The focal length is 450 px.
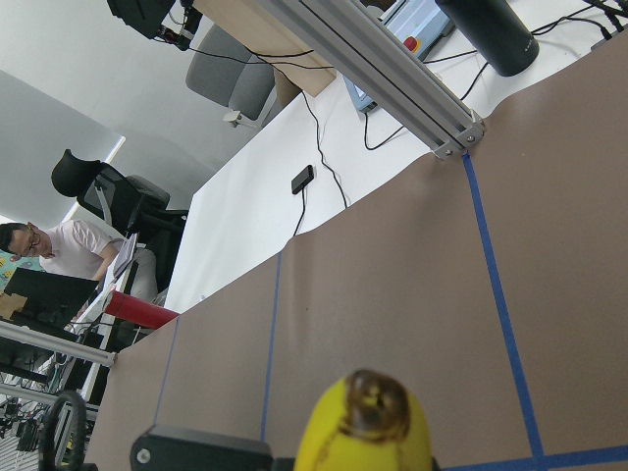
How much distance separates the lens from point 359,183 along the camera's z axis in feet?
3.090

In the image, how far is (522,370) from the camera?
1.368 ft

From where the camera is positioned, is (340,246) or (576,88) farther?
(340,246)

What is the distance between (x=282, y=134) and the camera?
1373 mm

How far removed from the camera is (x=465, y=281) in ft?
1.663

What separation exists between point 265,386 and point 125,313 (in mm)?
634

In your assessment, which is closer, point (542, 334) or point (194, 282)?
point (542, 334)

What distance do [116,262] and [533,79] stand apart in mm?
2039

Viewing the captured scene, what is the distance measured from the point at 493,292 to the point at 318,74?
0.917 metres

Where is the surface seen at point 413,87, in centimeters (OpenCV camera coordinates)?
(11.5, -16.9, 52.3)

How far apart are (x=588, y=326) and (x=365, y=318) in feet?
0.903

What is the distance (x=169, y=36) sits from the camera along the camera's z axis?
1.114m

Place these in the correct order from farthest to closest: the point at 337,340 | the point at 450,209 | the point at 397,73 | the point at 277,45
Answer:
the point at 277,45
the point at 337,340
the point at 450,209
the point at 397,73

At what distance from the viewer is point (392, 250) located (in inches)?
24.46

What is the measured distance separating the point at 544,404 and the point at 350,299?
0.298 meters

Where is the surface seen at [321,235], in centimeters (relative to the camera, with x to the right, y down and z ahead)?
(1.2, 0.4, 77.2)

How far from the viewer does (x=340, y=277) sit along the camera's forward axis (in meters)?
0.686

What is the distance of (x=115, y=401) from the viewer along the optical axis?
120.2cm

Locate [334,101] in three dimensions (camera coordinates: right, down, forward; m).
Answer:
(0.052, -0.349, 1.193)

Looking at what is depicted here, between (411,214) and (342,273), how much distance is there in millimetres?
139

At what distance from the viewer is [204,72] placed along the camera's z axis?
88.59 inches

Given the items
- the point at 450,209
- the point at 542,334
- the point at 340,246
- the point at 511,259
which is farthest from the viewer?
the point at 340,246

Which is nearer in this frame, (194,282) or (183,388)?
(183,388)
